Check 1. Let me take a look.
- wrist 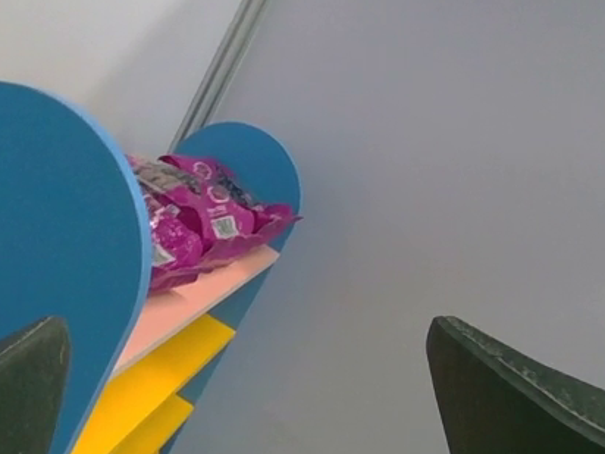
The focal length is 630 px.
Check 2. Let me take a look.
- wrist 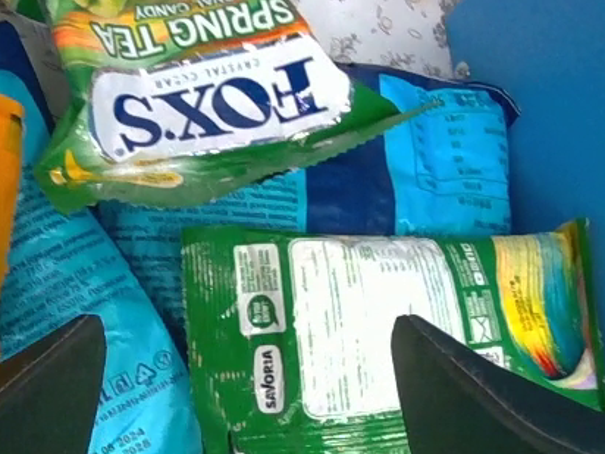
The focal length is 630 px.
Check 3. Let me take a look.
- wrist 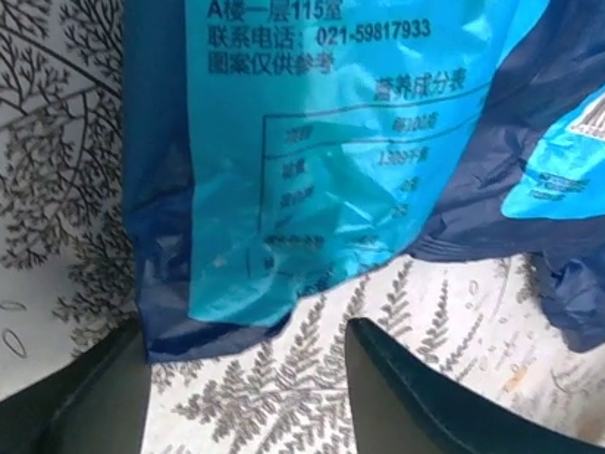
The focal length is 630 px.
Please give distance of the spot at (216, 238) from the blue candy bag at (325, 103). 2.9 centimetres
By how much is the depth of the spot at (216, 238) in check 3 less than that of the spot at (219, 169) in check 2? 8.9 centimetres
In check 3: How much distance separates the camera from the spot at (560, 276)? 26.0 centimetres
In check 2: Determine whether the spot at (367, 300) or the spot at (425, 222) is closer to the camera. the spot at (367, 300)
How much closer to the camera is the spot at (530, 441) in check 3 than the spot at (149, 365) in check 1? 59.2 centimetres
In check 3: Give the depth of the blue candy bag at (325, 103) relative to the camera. 9.9 centimetres
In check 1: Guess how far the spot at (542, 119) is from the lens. 82.3 centimetres
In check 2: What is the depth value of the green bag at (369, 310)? 20.3 centimetres
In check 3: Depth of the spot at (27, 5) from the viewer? 10.0 centimetres
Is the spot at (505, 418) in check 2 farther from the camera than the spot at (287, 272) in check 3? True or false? false
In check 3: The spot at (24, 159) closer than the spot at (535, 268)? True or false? true
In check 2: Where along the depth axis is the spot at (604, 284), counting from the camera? 25.5 centimetres
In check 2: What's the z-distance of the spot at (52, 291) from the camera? 18.6 centimetres
